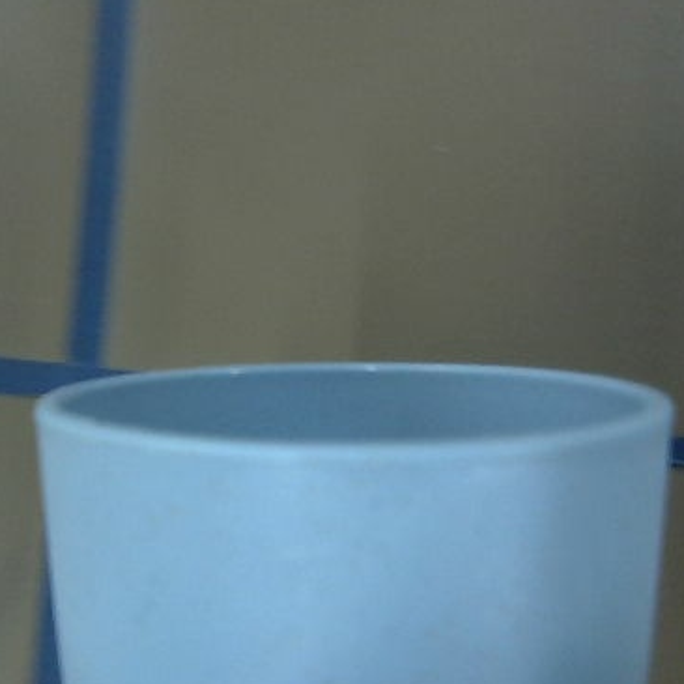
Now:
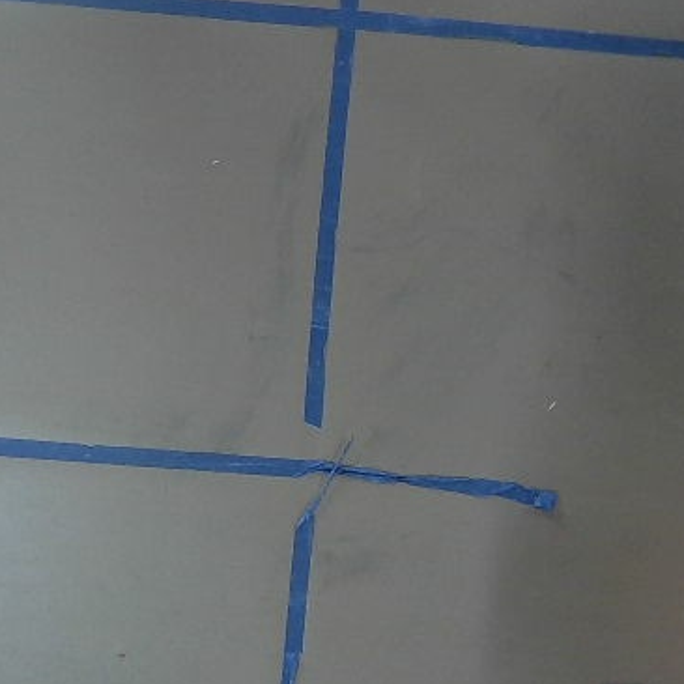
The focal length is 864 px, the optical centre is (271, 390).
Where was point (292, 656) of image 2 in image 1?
out of view
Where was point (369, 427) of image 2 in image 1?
out of view
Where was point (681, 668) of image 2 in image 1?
out of view
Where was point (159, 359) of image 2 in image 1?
out of view
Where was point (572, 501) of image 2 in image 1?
out of view
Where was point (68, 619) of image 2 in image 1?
out of view
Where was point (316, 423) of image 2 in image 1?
out of view
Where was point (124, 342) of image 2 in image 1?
out of view
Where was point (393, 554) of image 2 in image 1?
out of view
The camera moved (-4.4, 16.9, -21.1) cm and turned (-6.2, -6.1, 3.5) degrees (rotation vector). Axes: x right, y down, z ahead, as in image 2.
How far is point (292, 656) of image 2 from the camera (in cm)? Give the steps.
In image 1: out of view, so can't triangulate
Estimated depth ≈ 47.7 cm
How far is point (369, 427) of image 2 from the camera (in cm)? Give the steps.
In image 1: out of view, so can't triangulate
Estimated depth ≈ 47.0 cm
